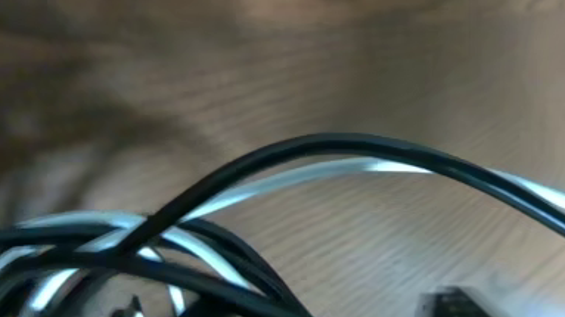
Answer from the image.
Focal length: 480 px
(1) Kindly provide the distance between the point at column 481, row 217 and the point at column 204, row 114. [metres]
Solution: ~0.228m
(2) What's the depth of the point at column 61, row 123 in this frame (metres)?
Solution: ~0.128m
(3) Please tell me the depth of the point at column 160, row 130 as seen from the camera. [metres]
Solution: ~0.146m
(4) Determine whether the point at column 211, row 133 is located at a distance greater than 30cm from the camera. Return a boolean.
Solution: false
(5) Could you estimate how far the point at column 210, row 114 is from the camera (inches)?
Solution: ~6.2in
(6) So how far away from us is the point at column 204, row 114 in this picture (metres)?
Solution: ~0.155m
